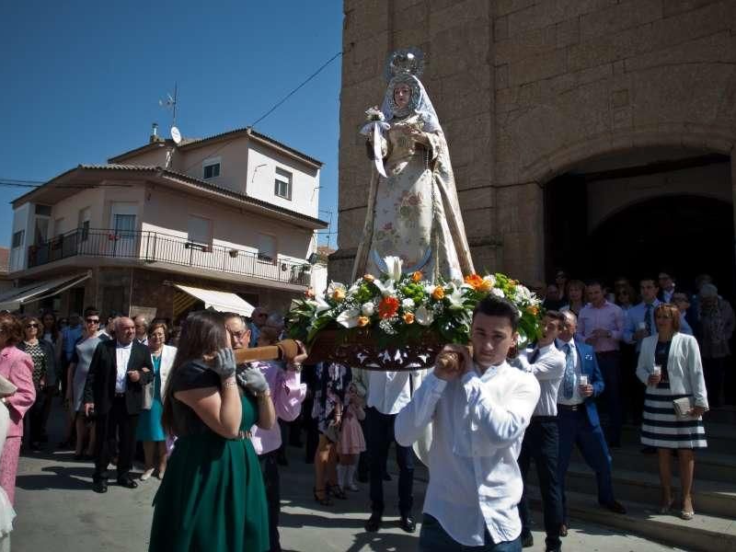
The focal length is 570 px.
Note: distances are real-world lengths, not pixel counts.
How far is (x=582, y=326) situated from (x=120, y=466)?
17.2ft

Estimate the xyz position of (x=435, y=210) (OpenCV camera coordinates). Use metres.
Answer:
(0.61, -0.59, 5.10)

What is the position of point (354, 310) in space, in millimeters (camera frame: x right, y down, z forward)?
(-64, 164, 2689)

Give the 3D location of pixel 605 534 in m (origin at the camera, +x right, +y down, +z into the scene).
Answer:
(1.91, 2.07, 4.56)

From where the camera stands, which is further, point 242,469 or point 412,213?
point 412,213

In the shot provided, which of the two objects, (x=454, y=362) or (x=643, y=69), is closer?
(x=454, y=362)

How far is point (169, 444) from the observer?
494 cm

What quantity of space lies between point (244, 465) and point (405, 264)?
2.72 meters

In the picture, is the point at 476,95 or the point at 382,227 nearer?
the point at 382,227

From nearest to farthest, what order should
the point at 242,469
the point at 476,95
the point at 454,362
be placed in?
the point at 454,362, the point at 242,469, the point at 476,95

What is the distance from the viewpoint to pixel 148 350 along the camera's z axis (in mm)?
6320

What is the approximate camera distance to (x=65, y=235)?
23474 millimetres

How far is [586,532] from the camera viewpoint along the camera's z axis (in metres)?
4.59

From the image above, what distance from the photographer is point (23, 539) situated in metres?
4.32

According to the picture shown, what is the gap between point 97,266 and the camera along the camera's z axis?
21.8 m

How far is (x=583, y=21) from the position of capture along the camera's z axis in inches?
315

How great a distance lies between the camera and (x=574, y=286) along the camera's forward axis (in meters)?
6.96

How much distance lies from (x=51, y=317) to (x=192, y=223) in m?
14.3

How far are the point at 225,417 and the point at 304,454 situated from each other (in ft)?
16.7

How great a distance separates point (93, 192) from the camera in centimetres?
2273

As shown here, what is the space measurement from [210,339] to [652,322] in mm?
5287

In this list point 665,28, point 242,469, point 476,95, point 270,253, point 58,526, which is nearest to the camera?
point 242,469

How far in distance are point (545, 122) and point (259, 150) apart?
20.6m
